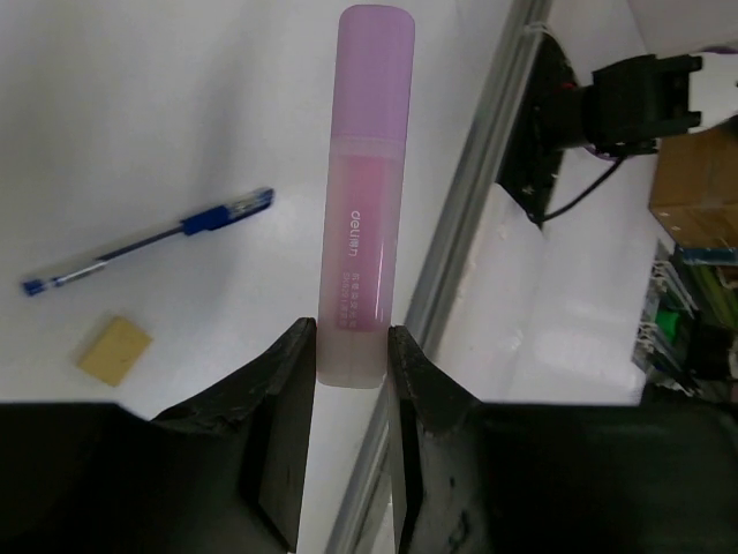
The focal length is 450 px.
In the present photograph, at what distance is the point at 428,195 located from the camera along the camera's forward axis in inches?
16.30

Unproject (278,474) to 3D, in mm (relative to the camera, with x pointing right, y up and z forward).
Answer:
(-17, -36, 83)

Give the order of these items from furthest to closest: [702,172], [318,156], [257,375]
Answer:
[702,172] → [318,156] → [257,375]

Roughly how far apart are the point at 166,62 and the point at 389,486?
35.9 cm

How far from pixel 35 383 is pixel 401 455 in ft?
0.781

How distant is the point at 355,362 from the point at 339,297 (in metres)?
0.021

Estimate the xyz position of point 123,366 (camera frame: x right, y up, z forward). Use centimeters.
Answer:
(-13.4, -4.7, 24.6)

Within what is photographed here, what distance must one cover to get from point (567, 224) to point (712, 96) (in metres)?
0.227

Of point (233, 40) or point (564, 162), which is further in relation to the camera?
point (564, 162)

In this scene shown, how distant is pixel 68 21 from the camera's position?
0.227 meters

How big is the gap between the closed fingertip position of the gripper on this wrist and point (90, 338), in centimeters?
17.3

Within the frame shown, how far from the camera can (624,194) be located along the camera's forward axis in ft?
2.340

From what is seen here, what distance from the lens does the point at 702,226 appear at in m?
0.787

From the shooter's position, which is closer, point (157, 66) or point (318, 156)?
point (157, 66)

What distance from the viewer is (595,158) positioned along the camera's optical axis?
638 mm

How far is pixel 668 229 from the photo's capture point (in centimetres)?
84.3

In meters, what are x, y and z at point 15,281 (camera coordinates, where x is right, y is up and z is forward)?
(-0.174, 0.000, 0.220)

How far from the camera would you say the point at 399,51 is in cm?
13.5

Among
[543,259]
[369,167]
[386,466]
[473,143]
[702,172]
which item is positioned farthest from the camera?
[702,172]

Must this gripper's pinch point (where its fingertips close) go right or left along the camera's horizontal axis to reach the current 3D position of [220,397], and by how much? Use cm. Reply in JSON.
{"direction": "left", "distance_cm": 2.1}

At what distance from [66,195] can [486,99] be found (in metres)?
0.387

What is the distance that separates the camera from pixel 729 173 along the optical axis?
27.37 inches

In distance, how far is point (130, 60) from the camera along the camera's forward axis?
0.811 ft

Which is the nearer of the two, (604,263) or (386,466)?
(386,466)

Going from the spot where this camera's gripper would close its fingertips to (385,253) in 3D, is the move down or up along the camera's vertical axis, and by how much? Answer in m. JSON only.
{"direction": "up", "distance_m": 0.025}

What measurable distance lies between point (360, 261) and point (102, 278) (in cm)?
17.9

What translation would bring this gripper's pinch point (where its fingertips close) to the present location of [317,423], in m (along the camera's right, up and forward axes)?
(-0.034, -0.093, 0.200)
